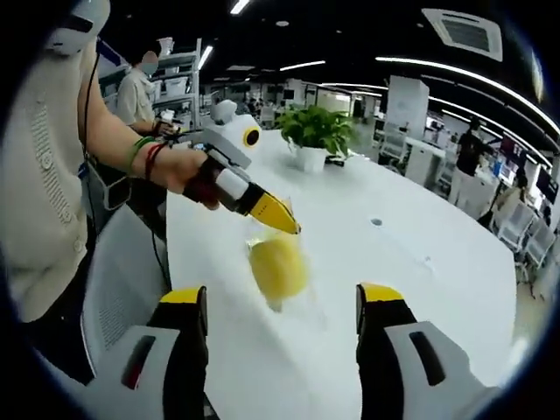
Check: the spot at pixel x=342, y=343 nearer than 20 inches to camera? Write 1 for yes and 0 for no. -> 1
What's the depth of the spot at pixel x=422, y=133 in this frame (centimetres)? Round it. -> 355 centimetres
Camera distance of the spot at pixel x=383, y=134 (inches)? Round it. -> 112 inches
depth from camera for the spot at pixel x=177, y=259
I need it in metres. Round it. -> 0.40 metres
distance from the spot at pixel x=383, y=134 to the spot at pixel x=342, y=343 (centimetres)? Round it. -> 352 centimetres
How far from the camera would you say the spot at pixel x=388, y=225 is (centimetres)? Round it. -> 54 centimetres
